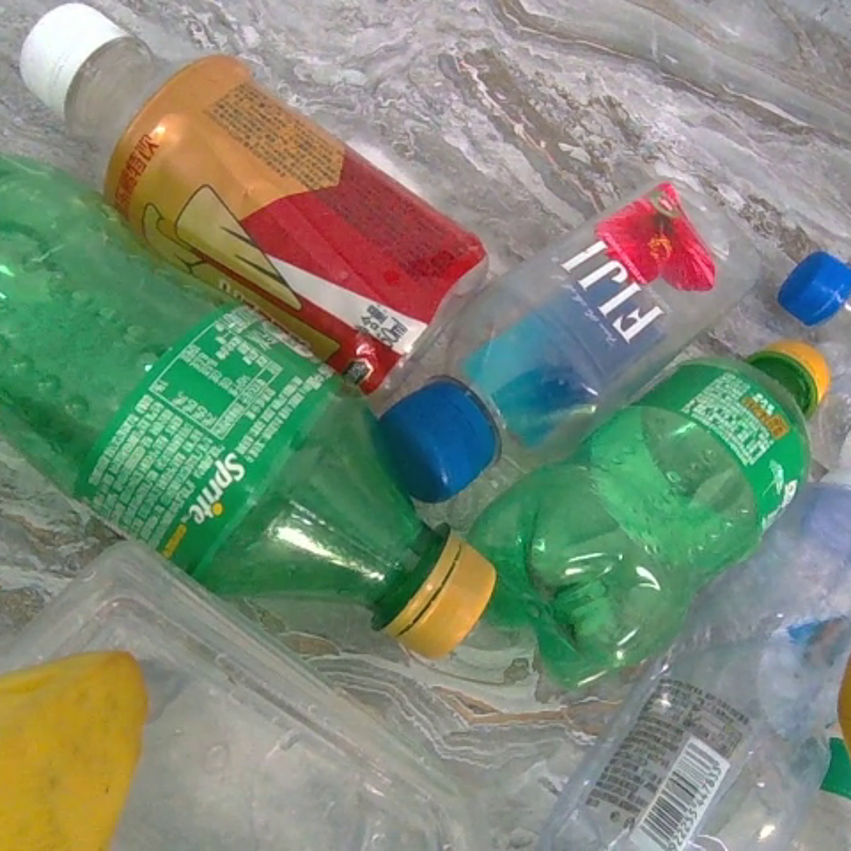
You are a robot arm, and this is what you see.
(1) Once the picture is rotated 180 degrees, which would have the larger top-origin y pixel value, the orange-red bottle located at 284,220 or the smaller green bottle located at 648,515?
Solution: the orange-red bottle
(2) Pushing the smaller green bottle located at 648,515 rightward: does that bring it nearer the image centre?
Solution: no
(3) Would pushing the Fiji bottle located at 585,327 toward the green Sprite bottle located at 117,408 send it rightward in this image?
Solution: no
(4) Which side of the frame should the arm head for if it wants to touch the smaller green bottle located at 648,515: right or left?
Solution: right
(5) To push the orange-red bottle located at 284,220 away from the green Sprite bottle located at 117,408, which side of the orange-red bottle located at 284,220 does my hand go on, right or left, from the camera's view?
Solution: left
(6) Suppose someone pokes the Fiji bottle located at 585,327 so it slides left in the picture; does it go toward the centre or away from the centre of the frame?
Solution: toward the centre
